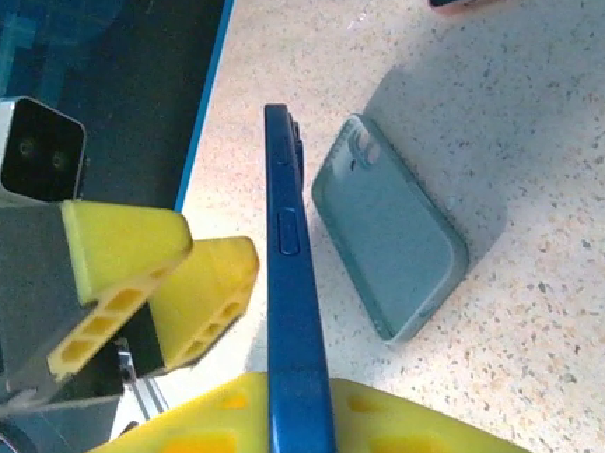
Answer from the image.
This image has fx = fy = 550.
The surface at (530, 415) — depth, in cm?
23.3
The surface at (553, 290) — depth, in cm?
23.3
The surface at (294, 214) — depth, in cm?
10.7
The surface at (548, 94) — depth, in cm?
25.1
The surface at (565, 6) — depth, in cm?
25.1
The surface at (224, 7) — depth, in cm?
73.8
